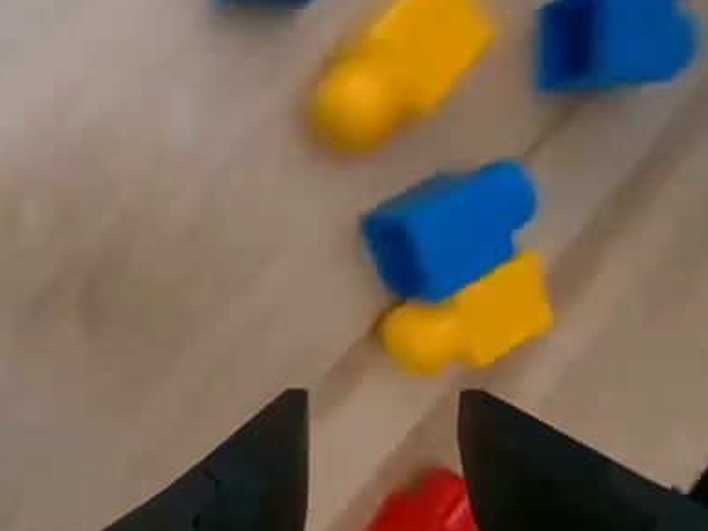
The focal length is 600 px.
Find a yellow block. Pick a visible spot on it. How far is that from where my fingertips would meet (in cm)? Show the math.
Where the fingertips would meet: at (378, 420), depth ≈ 11.0 cm
Yellow block: at (398, 68), depth ≈ 17.9 cm
Forward = object depth − fingertip depth = 17.9 − 11.0 = 6.9 cm
Right of the fingertips ≈ 1.2 cm
Down from the fingertips ≈ -9.4 cm
Distance = √(forward² + right² + down²) = √(6.9² + 1.2² + (-9.4)²) = 11.7 cm
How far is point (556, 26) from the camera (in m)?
0.231
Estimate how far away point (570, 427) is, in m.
0.293
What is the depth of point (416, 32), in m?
0.178
